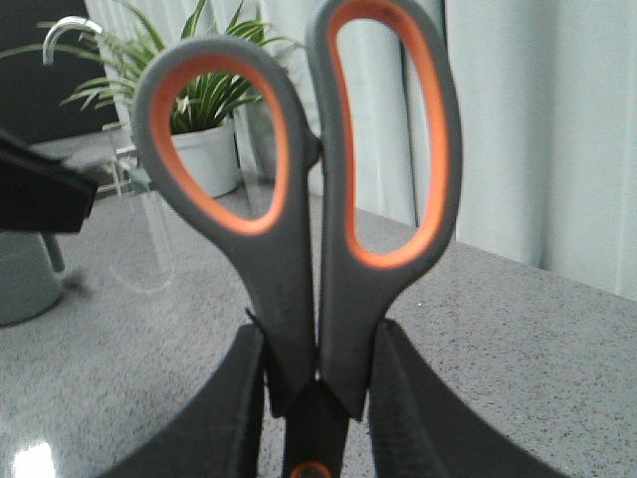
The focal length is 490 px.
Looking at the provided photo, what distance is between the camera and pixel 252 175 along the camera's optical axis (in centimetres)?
107.4

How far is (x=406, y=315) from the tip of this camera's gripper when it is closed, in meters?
0.369

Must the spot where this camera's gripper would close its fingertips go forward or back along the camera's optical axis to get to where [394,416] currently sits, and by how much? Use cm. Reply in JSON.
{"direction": "back", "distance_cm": 3.3}

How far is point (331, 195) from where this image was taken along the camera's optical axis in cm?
10.5

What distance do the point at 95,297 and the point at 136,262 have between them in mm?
100

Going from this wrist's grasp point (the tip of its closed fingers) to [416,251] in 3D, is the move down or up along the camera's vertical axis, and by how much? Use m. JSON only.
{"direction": "up", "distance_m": 0.027}

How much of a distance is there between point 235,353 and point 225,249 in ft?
0.071

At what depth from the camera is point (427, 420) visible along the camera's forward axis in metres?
0.074

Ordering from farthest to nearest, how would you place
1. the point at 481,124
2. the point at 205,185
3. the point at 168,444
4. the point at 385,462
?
1. the point at 205,185
2. the point at 481,124
3. the point at 385,462
4. the point at 168,444

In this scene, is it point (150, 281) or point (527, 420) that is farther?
point (150, 281)

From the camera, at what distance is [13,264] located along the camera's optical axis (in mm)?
530

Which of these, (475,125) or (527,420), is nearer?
(527,420)

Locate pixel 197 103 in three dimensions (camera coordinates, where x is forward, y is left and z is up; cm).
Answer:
(87.2, 22.2, 22.4)

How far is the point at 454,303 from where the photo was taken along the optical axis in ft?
1.588

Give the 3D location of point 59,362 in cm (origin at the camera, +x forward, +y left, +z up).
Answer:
(46.1, 24.6, -12.6)

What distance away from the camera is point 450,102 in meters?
0.111

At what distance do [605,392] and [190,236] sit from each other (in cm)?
58.7

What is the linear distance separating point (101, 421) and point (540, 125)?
19.31 inches

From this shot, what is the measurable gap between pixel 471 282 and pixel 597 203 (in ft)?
0.468

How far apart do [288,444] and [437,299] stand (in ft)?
1.331

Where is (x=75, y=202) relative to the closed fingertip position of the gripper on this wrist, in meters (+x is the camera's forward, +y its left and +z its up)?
(0.095, 0.108, 0.043)

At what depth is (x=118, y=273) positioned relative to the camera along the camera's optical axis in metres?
0.652

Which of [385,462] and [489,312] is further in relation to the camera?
[489,312]

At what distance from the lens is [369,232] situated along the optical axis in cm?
68.1

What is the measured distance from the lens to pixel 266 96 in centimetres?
10.3

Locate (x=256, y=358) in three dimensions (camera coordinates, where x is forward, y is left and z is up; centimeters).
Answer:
(9.5, 1.3, -2.5)

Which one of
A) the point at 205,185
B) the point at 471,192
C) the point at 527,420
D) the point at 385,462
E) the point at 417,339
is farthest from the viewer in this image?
the point at 205,185
